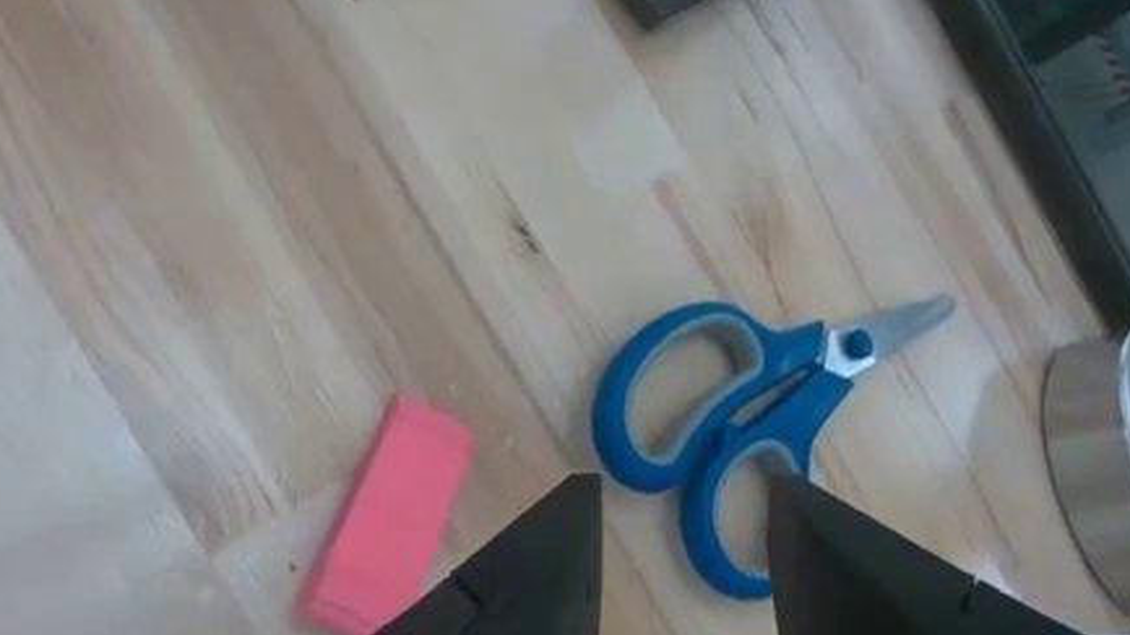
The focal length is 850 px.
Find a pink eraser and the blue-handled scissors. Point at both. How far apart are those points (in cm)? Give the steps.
Pink eraser: at (363, 586), depth ≈ 15.8 cm
Blue-handled scissors: at (803, 363), depth ≈ 25.1 cm
Offset in the image plane ≈ 11.2 cm
Depth offset = 25.1 − 15.8 = 9.3 cm
Total distance = √(offset in the image plane² + depth offset²) = √(11.2² + 9.3²) = 14.6 cm
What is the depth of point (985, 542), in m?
0.297
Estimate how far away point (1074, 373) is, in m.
0.355
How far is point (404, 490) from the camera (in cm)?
16.9
